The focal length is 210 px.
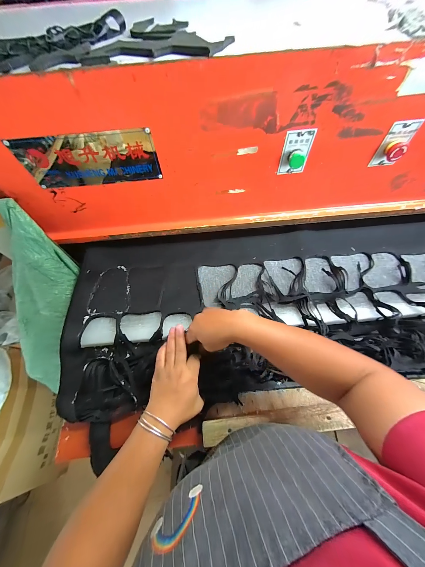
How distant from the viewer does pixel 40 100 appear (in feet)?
1.098

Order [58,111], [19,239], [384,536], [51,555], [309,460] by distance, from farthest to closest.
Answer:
1. [19,239]
2. [58,111]
3. [51,555]
4. [309,460]
5. [384,536]

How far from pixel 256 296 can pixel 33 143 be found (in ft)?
1.890

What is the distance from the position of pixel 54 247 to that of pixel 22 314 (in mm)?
227

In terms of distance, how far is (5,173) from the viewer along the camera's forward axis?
1.457ft

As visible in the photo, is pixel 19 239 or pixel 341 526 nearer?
pixel 341 526

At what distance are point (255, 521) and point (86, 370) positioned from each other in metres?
0.442

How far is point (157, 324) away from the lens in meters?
0.518

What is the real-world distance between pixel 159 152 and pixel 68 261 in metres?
0.410

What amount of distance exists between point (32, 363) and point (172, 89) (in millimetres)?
852

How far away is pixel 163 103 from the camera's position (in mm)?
353

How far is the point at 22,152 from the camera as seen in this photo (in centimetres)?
40.4

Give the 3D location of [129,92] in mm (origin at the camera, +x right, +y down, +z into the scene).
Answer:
(-137, -315, 339)

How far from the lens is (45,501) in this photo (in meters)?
1.134

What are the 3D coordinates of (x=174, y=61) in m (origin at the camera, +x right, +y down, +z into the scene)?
(-0.058, -0.335, 0.310)

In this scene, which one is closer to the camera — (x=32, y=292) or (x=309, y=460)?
(x=309, y=460)

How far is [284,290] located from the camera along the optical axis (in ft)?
1.830

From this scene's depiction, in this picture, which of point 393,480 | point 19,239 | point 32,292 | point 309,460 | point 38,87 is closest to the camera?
point 393,480

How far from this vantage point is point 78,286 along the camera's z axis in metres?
0.569

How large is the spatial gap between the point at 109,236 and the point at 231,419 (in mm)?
567

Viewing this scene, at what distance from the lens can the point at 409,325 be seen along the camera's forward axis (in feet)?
1.653

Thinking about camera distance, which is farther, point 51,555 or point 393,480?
point 51,555

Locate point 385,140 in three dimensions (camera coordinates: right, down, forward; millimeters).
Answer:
(362, -300, 431)
